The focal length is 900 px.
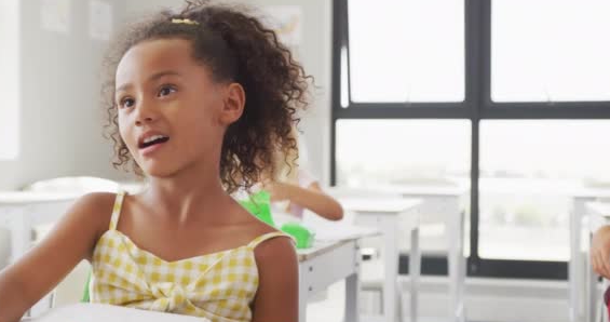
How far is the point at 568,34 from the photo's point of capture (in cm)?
517

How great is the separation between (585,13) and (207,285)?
4648 millimetres

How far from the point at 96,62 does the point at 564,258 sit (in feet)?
9.68

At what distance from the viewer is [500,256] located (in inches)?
208

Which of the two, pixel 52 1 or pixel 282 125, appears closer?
pixel 282 125

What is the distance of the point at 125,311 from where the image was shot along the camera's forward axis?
76 centimetres

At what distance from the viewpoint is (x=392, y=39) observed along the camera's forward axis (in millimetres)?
5398

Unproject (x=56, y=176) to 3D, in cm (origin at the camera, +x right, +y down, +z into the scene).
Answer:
(-133, 8, 480)

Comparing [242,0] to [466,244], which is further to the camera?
[466,244]

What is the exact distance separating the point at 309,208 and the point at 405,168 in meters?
2.53

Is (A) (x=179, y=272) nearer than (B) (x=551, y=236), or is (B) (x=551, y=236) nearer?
(A) (x=179, y=272)

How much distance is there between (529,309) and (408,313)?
0.76 metres

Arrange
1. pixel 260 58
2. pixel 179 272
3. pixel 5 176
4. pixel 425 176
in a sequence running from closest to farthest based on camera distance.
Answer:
pixel 179 272
pixel 260 58
pixel 5 176
pixel 425 176

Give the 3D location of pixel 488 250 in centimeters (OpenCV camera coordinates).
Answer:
(108, 52, 530)

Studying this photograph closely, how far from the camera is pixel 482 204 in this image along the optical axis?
5300 millimetres

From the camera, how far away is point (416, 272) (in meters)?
3.93

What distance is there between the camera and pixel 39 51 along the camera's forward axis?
181 inches

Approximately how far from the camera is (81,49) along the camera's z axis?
503cm

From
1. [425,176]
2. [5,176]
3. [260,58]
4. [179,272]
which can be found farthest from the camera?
[425,176]

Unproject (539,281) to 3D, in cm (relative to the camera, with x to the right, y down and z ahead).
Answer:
(136, 70, 521)

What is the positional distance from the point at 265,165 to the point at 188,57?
244 mm

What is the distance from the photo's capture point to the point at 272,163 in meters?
1.21

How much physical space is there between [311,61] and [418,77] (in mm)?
657
